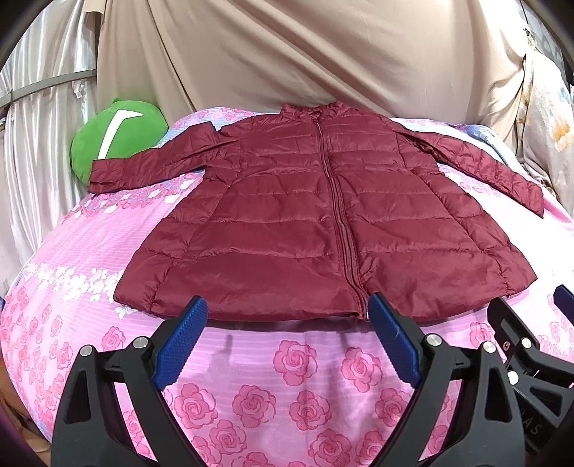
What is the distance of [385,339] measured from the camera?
0.085m

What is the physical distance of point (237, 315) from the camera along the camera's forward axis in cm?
17.1

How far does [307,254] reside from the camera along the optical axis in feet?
0.714

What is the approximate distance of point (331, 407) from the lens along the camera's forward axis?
0.410 feet

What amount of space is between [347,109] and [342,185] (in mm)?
410

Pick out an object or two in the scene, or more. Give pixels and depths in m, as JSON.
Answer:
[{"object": "dark red quilted jacket", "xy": [305, 223], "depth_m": 0.260}, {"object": "pink rose-print bed", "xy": [280, 377], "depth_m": 0.150}, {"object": "beige sheet", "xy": [305, 54], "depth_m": 0.475}, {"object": "green plush cushion", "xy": [115, 140], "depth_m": 0.505}]

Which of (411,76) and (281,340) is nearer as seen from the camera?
(281,340)

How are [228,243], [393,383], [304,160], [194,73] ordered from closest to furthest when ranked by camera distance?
[393,383]
[228,243]
[304,160]
[194,73]

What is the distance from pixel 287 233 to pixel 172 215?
0.600 ft

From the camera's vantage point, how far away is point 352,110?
22.76 inches

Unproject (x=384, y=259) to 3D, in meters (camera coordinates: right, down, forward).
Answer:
(0.101, 0.024, 0.206)

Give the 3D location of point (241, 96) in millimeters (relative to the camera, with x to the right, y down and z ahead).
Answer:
(-137, -448, 595)

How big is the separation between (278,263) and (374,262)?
96 millimetres

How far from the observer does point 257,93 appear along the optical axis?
0.589 m

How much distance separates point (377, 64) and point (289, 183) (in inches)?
20.16

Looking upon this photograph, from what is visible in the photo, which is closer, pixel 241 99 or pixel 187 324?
pixel 187 324

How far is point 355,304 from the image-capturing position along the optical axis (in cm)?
16.2

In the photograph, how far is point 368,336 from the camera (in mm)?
169
